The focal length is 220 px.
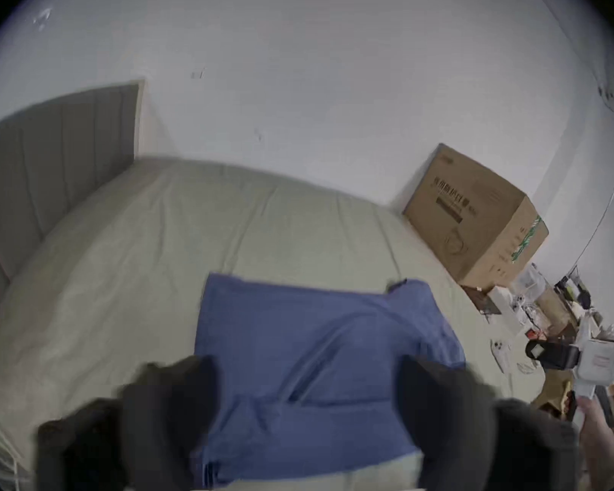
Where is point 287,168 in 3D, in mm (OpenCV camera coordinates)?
(-92, -375, 1008)

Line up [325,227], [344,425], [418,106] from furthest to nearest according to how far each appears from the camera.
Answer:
[418,106] > [325,227] > [344,425]

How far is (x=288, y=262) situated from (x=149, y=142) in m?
0.931

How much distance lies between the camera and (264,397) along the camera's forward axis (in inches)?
10.32

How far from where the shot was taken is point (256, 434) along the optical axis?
0.698 feet

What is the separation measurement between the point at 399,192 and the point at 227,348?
118.4 centimetres

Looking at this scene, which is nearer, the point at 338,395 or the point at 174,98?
the point at 338,395

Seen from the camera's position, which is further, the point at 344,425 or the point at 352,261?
the point at 352,261

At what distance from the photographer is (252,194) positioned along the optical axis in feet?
2.471

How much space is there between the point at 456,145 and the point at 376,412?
137.2 centimetres

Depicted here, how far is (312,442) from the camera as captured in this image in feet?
0.730

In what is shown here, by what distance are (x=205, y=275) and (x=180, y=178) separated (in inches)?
20.22

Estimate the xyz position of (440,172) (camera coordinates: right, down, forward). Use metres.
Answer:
(0.718, -0.408, 0.990)

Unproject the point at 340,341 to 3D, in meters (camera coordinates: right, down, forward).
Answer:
(0.066, 0.185, 0.388)

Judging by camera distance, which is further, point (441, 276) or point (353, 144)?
point (353, 144)

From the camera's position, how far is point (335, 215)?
2.751 ft

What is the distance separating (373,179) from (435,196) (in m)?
0.353

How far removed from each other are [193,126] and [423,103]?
1106 millimetres

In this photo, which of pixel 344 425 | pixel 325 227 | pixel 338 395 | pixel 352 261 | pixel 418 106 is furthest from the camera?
pixel 418 106

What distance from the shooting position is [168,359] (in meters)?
0.254

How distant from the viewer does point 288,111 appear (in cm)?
84.3

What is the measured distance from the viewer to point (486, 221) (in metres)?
0.699

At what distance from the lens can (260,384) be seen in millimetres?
276
